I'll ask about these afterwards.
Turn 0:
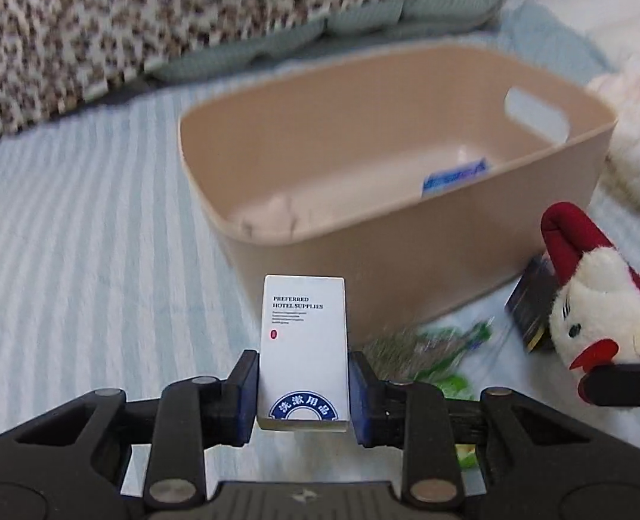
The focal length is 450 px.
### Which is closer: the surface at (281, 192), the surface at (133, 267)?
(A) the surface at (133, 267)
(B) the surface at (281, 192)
A

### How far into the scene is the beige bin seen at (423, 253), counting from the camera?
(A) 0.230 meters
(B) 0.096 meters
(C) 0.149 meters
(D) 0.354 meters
A

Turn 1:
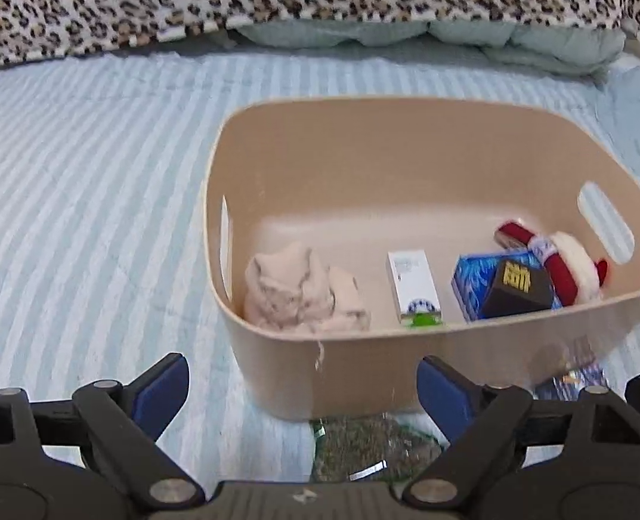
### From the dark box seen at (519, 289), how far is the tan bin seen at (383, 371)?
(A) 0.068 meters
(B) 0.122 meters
B

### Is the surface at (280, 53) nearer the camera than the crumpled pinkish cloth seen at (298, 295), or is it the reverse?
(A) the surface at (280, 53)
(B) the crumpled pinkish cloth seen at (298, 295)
B

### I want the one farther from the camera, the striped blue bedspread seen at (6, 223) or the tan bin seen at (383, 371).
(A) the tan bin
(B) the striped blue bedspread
B

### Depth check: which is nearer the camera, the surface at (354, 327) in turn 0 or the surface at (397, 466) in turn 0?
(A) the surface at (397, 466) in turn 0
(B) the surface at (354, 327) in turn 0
A

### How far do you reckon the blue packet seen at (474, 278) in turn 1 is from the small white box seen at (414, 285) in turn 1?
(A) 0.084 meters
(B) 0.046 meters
B

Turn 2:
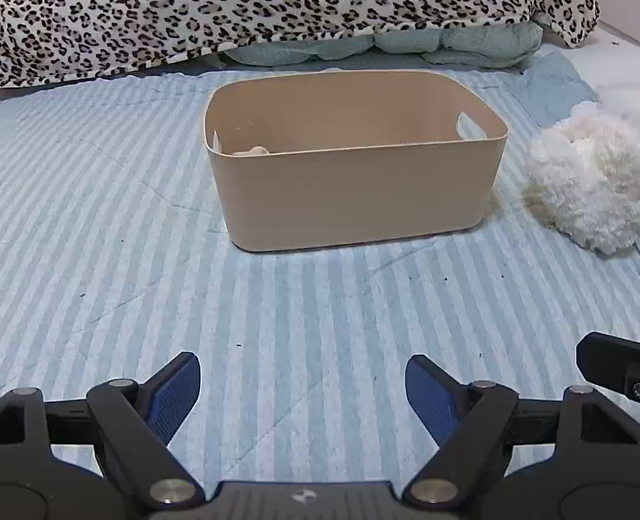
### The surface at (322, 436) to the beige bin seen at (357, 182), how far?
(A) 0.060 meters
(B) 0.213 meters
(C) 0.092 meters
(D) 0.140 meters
B

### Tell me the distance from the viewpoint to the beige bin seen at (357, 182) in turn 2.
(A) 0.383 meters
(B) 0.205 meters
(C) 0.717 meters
A

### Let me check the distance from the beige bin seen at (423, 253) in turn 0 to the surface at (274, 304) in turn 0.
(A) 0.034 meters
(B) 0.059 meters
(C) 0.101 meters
C

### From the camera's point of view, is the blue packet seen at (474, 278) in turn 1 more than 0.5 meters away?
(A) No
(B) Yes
A

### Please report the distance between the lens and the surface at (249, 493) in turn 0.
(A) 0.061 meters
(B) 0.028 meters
A

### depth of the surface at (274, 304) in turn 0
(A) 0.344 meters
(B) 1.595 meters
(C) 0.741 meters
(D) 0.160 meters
D

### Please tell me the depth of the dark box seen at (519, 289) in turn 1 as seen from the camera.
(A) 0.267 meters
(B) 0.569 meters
A

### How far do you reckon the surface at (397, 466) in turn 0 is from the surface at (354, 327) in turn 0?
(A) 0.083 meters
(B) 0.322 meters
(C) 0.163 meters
A

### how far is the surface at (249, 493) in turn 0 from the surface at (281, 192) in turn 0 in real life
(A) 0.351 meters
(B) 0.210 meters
A

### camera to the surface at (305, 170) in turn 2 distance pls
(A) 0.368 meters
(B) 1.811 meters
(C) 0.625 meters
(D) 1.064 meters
A

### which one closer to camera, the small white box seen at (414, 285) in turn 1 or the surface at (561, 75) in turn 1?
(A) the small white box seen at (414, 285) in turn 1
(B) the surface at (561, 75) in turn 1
A

